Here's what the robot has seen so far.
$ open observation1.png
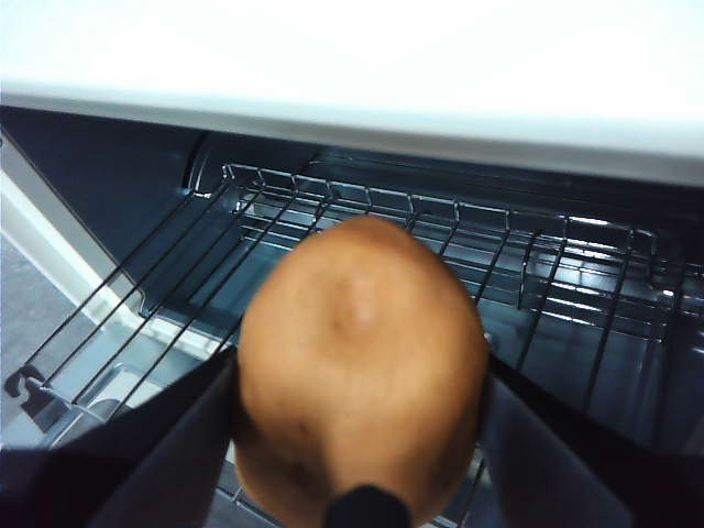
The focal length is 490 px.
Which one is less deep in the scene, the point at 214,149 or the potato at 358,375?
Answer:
potato at 358,375
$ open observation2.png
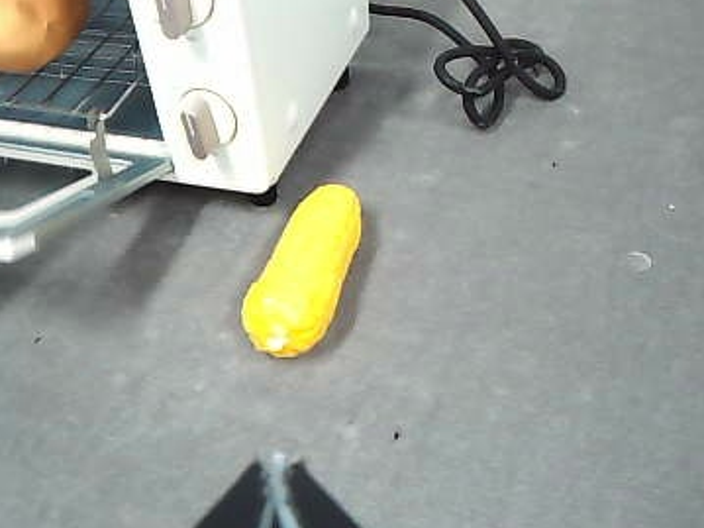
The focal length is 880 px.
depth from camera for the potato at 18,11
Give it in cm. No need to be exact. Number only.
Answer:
50
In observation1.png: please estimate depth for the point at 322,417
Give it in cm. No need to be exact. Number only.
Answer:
9
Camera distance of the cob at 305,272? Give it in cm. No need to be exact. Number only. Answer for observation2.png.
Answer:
46
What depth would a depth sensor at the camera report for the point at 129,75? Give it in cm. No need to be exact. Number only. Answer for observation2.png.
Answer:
60
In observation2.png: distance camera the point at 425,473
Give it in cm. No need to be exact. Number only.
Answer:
41
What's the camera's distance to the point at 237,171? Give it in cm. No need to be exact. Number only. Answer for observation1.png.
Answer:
30
